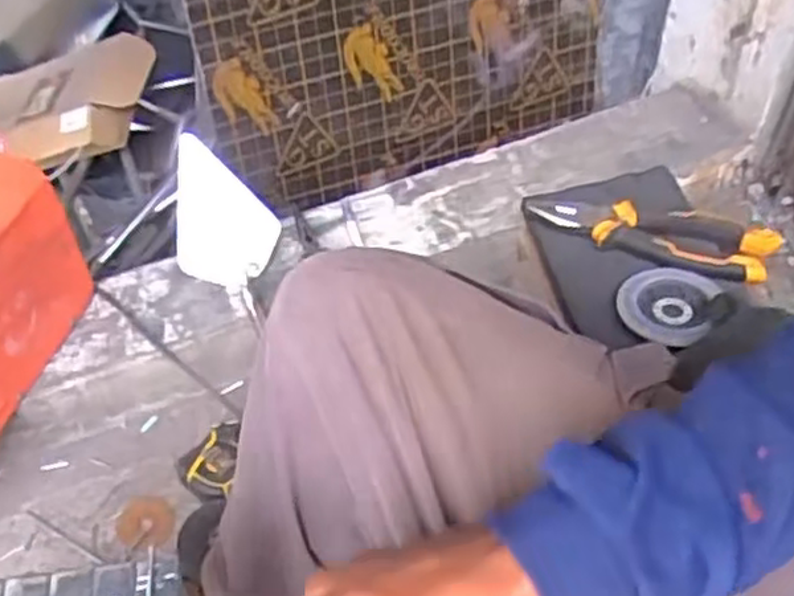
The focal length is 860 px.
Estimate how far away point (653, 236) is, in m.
0.706
